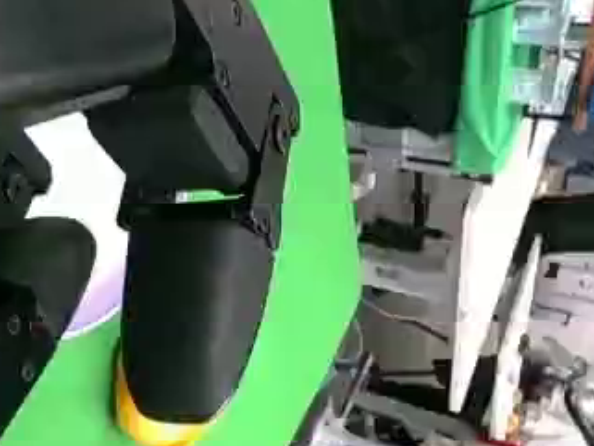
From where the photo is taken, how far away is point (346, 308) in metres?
0.822

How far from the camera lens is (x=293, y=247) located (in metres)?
0.644

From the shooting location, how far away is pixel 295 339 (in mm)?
689

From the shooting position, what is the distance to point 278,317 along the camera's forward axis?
63.9cm

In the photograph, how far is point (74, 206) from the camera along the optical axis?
0.359 meters
